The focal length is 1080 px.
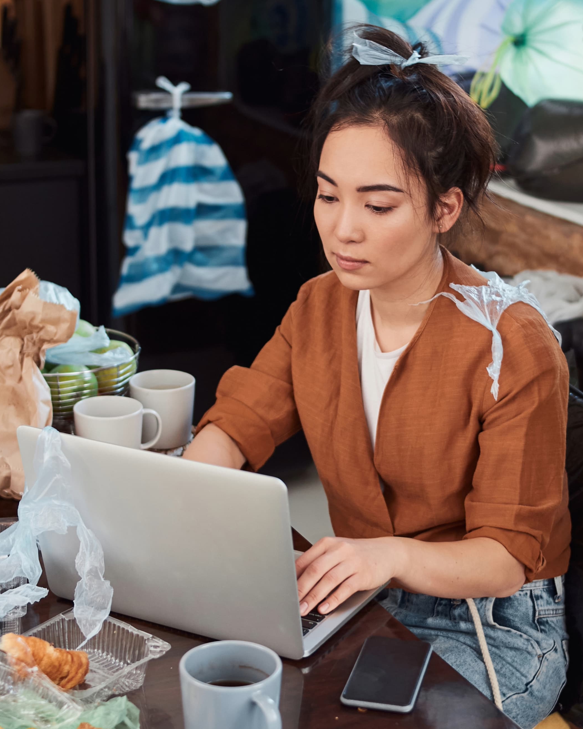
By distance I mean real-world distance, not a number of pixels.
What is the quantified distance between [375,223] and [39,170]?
1.61m

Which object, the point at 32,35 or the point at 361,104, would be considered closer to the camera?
the point at 361,104

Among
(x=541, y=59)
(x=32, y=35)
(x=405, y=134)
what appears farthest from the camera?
(x=32, y=35)

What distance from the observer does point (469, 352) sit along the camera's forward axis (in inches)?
53.8

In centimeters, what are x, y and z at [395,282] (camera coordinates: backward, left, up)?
(-141, -14, 11)

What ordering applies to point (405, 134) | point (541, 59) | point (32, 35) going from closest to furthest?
point (405, 134) → point (541, 59) → point (32, 35)

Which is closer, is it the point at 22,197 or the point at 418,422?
the point at 418,422

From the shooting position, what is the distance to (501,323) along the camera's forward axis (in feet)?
4.49

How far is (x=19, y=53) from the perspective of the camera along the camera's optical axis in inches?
122

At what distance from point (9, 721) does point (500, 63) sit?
2002mm

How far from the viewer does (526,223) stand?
2725 millimetres

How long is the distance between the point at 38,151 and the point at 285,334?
152cm

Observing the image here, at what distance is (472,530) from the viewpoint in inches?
52.1

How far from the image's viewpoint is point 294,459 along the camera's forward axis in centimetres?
313

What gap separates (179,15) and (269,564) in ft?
6.44

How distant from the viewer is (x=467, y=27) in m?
2.65

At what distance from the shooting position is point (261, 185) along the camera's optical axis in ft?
9.39

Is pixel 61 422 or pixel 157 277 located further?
pixel 157 277

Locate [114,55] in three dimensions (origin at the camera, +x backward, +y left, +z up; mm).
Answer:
(-2592, 430, 748)

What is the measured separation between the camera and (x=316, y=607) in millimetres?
1125

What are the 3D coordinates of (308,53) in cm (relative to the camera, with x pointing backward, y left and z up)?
(-281, -4, 81)

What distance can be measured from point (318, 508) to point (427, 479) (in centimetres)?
157

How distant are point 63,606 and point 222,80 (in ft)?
6.16
